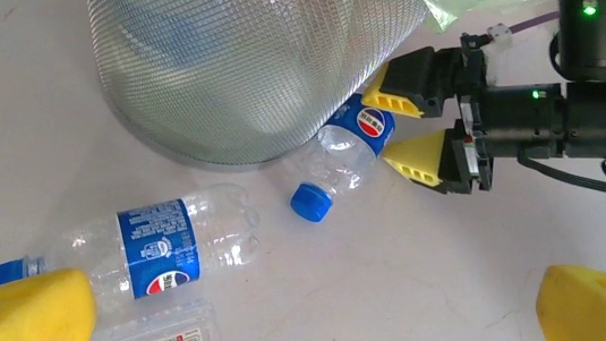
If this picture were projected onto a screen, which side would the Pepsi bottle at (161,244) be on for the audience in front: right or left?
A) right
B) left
B
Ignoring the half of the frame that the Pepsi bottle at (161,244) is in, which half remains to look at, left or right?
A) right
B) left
A
